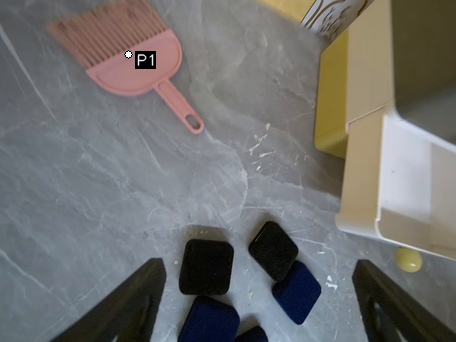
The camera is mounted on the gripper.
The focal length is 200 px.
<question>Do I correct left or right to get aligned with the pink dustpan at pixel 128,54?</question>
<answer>left</answer>
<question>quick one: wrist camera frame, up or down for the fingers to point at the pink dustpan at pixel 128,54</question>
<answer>up</answer>
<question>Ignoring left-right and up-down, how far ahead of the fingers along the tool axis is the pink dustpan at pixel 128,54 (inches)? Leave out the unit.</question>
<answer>8.8</answer>
